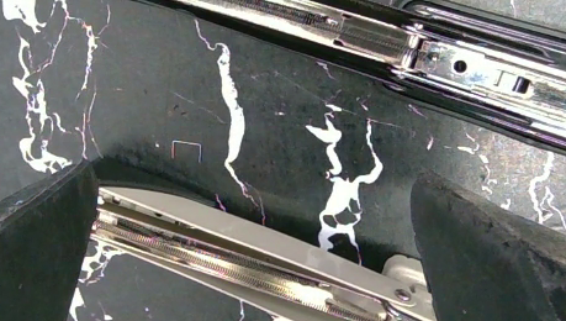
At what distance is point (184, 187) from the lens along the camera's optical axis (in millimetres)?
227

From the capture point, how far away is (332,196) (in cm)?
21.6

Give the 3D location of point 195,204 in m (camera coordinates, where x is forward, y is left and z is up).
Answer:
(0.217, 0.036, -0.017)

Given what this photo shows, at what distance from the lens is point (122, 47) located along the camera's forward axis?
213 mm

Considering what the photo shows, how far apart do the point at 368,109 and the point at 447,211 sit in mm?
84

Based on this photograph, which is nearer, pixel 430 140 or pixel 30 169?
pixel 430 140

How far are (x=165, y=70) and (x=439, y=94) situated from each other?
10.7cm

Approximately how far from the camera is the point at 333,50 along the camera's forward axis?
0.190m

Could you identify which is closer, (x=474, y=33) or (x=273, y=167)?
(x=474, y=33)

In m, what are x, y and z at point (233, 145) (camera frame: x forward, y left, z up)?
(0.217, 0.020, 0.007)

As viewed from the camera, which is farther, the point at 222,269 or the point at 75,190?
the point at 222,269

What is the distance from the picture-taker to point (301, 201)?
21.9cm

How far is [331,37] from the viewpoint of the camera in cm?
18.6

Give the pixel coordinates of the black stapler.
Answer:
[410, 43]

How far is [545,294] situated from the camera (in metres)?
0.083

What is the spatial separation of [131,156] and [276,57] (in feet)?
0.255

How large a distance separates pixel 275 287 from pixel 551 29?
134mm

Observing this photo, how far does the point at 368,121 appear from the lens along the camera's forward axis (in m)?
0.203
